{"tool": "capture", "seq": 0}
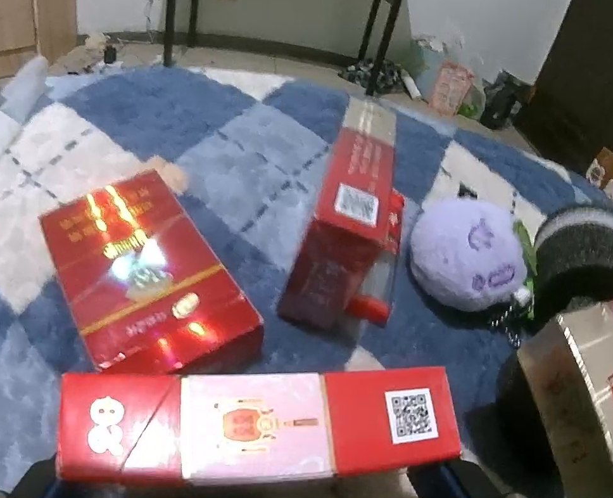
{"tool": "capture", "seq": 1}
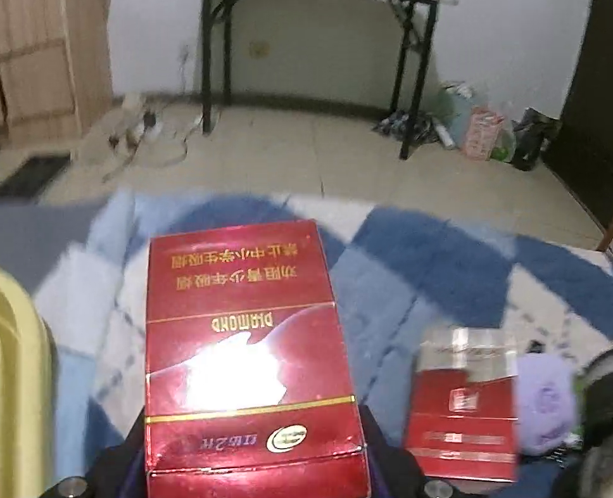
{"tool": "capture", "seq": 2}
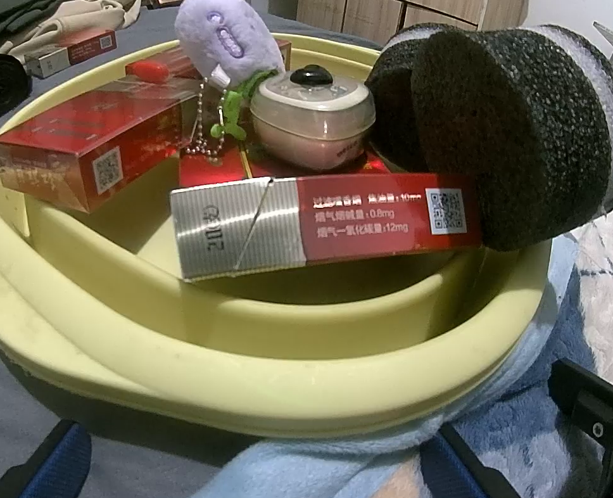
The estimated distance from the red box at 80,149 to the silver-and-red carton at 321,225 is 2.8 in.
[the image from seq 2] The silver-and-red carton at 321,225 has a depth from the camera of 3.5 in.
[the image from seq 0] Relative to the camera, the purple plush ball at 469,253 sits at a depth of 6.5 in.
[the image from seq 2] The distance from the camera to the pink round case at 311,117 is 4.2 in.
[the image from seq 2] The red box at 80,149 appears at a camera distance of 3.7 in.
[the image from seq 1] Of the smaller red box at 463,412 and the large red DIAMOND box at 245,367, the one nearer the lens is the large red DIAMOND box.
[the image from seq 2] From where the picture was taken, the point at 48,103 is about 6.8 in away.
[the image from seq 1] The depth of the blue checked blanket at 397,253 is 11.9 in.
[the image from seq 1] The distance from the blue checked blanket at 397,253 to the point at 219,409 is 9.2 in.
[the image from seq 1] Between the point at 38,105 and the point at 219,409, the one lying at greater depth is the point at 38,105.
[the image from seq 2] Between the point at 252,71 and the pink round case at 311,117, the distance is 1.2 in.
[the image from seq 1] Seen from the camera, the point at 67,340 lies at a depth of 7.9 in.
